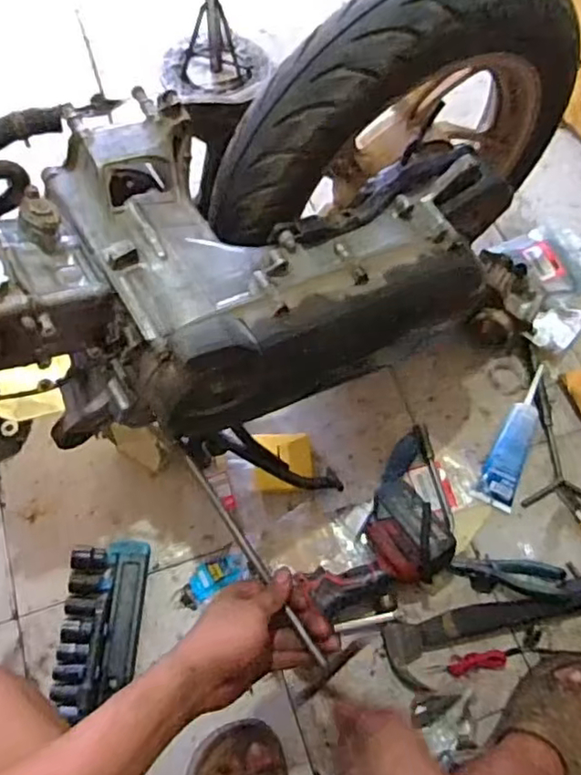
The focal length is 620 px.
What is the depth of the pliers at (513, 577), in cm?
82.1
